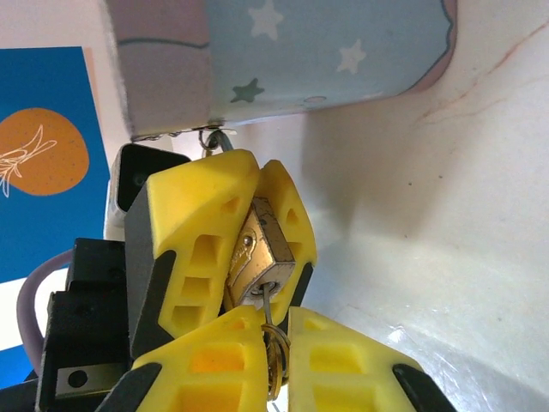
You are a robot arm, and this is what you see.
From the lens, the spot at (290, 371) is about 62 millimeters away.
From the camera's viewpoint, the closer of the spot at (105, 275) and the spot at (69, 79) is the spot at (105, 275).
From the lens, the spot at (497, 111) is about 72 millimeters away.
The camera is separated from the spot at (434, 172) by 90 millimeters.
